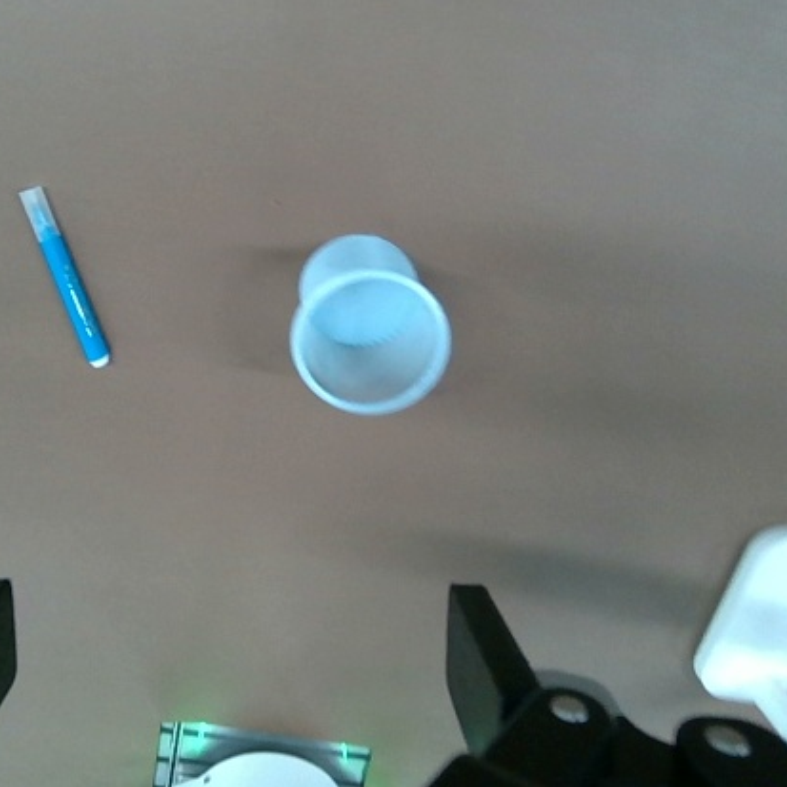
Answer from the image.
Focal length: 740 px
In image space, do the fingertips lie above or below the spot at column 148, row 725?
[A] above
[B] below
[A]
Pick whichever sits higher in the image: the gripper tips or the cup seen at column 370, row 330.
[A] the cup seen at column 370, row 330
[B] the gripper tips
[A]
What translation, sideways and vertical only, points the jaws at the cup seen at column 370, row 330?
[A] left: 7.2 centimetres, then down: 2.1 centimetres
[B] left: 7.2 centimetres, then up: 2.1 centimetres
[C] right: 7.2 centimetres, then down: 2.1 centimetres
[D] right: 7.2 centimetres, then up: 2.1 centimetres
[D]
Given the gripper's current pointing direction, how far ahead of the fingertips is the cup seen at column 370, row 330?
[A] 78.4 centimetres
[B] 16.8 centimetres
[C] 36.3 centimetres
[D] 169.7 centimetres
[C]
